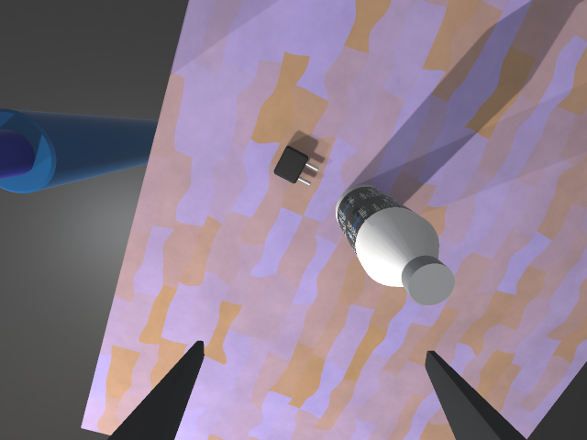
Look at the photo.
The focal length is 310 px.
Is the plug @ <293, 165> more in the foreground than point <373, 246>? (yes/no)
no
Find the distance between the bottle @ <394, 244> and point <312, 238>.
6.7 inches
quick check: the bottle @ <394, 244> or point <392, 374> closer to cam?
the bottle @ <394, 244>
